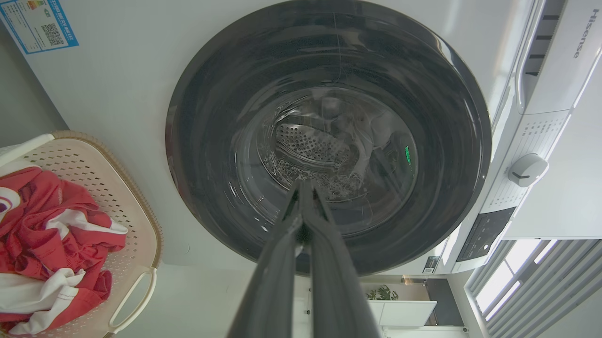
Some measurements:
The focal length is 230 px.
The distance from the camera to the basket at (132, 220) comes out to 42.5 cm.
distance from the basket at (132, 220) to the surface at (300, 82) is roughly 39.8 cm
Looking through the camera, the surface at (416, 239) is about 41.2 cm away.
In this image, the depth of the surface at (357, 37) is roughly 26.7 cm.
